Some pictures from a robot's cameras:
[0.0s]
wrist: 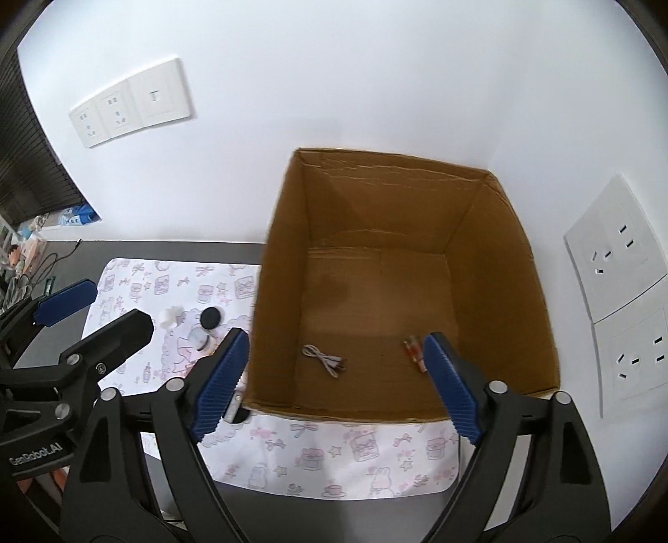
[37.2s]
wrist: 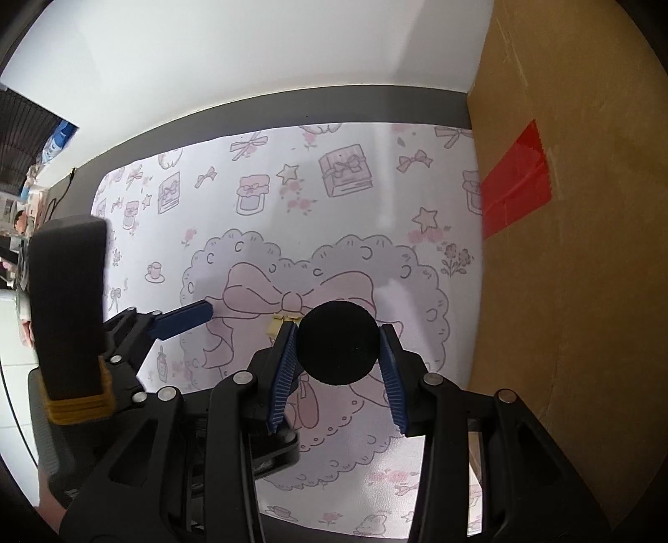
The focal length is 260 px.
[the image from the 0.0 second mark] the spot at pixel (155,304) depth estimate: 426 millimeters.
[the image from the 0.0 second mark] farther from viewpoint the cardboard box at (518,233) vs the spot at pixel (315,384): The spot at pixel (315,384).
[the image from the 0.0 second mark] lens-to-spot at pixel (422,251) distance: 431 millimeters.
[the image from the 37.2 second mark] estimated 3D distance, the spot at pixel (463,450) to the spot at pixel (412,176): 154 millimeters.
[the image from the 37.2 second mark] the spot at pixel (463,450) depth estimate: 44 millimeters.
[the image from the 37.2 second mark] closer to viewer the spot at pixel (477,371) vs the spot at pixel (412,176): The spot at pixel (477,371).
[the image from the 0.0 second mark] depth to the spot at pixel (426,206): 349 millimeters.
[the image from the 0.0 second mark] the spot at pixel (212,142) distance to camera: 293 millimeters.
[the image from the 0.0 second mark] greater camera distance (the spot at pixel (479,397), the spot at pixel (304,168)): The spot at pixel (304,168).
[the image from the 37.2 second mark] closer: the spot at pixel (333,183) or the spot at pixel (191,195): The spot at pixel (333,183).
